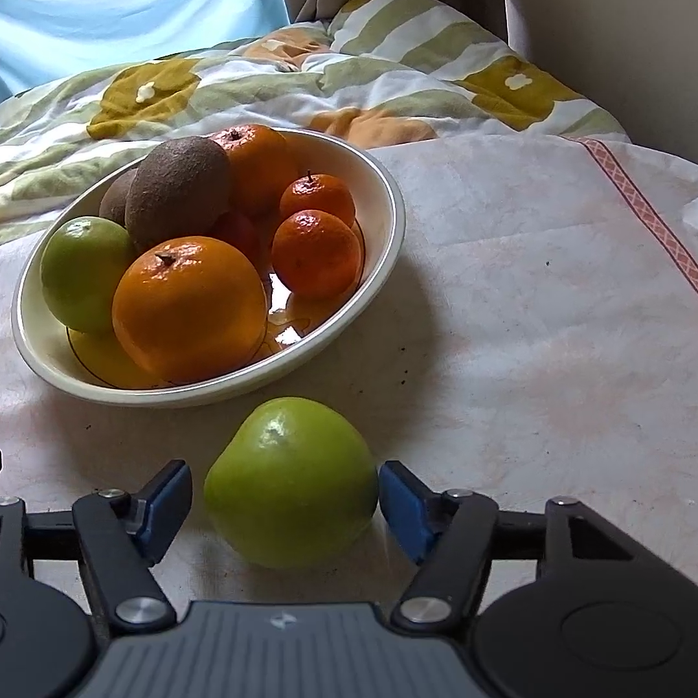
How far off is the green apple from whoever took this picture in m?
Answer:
From the viewpoint of this photo, the green apple is 0.115 metres away.
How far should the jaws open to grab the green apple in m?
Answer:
Width-wise, the green apple comes in at 0.046 metres.
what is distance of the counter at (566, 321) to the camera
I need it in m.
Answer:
From where the picture was taken, the counter is about 0.195 metres away.
